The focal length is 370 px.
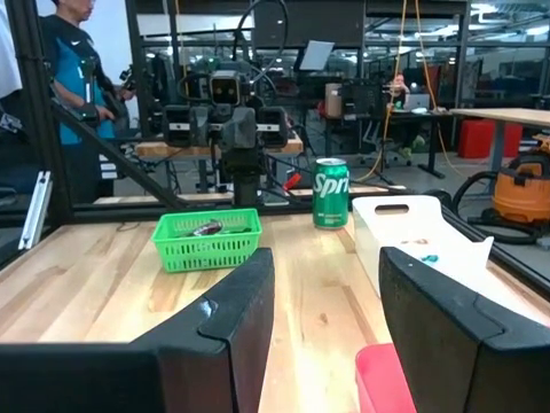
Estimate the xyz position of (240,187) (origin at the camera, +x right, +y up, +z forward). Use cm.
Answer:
(-6.8, 3.8, 74.4)

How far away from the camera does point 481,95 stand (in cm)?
464.6

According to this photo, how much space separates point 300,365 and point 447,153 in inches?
207.67

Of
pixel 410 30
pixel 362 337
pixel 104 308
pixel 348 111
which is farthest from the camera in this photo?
pixel 410 30

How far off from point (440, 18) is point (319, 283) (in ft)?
15.902

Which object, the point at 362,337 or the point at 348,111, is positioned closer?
the point at 362,337

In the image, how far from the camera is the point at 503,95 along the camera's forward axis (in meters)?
4.634

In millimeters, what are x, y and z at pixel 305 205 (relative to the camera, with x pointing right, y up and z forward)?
(63, 1, 765)

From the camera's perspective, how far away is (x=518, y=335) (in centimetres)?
5.8

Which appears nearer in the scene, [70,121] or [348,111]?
[70,121]

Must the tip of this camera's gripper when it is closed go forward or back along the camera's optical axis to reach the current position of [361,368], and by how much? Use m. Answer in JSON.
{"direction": "forward", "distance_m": 0.158}

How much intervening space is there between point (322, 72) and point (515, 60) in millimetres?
2576

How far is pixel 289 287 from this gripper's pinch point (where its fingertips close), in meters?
0.391

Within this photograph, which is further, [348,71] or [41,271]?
[348,71]

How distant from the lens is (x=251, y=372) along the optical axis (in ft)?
0.242

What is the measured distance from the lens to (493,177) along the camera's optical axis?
312.7 centimetres

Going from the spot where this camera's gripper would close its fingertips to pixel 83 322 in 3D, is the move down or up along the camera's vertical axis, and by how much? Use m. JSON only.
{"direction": "down", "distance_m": 0.114}

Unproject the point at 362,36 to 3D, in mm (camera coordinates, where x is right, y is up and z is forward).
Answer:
(988, 1915, 4116)

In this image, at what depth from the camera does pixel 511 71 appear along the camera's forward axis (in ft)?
14.967

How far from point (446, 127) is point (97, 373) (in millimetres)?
5461

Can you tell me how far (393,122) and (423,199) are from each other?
12.581 ft

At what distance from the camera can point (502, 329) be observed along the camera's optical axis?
0.197 ft

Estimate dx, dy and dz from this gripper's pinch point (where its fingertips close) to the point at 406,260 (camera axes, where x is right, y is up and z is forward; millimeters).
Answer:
(15, 4, -16)

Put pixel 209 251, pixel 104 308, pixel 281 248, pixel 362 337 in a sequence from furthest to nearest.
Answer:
pixel 281 248 > pixel 209 251 > pixel 104 308 > pixel 362 337

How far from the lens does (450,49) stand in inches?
172.60

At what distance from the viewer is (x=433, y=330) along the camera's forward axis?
73 millimetres

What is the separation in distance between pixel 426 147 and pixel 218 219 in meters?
4.669
